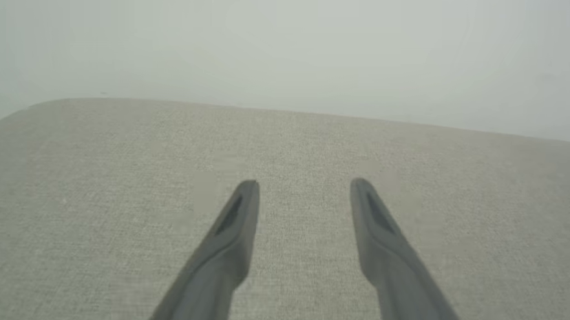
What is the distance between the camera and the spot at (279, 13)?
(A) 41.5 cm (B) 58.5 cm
B
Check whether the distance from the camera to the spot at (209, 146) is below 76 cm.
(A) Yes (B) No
A
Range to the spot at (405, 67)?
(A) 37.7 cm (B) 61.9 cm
B
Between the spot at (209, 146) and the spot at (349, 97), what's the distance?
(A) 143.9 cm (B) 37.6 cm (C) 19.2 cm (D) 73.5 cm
B
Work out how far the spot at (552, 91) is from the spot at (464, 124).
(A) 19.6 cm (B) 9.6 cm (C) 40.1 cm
A
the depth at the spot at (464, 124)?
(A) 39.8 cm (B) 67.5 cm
B
